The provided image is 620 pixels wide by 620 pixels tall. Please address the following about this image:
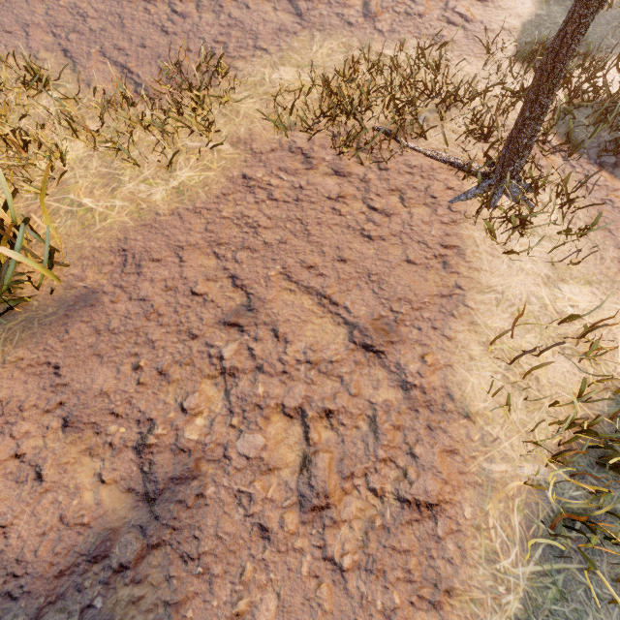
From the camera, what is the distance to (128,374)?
2725 millimetres

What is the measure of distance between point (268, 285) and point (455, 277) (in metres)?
1.93

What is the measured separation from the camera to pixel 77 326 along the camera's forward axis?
9.73 feet

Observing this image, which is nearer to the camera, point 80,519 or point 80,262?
point 80,519

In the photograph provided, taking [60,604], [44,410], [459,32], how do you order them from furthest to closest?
[459,32] → [44,410] → [60,604]

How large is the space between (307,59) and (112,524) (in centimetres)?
633

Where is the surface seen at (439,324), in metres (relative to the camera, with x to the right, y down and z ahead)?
(1.23, 0.13, 2.94)

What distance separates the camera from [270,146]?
4.26m

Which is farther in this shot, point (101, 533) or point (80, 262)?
point (80, 262)

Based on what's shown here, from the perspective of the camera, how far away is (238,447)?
2422mm

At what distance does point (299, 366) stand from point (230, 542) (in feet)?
4.38

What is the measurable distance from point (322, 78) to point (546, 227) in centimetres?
363

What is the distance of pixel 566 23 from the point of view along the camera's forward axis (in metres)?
2.49

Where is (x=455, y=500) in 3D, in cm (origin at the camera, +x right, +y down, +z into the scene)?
(105, 137, 223)

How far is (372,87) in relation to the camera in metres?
4.41

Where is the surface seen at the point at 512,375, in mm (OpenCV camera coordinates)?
(1759, 567, 2688)

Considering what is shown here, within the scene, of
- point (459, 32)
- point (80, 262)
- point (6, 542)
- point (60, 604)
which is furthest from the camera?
point (459, 32)

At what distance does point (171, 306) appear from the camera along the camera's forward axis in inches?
121

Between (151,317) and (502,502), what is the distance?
329cm

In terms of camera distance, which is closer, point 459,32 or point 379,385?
point 379,385

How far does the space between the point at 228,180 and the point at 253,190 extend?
15.1 inches

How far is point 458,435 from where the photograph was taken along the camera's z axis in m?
2.45

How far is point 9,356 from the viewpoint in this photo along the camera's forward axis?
2.82m
